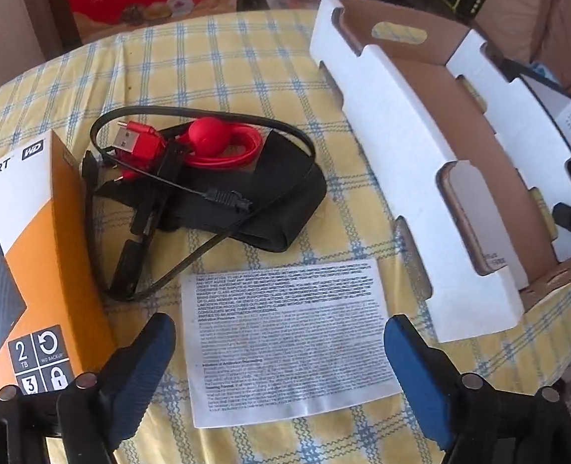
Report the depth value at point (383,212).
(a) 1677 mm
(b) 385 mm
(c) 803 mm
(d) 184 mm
(d)
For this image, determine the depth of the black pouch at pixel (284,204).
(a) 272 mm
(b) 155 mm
(b)
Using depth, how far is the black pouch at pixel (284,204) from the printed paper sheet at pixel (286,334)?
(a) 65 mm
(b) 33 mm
(a)
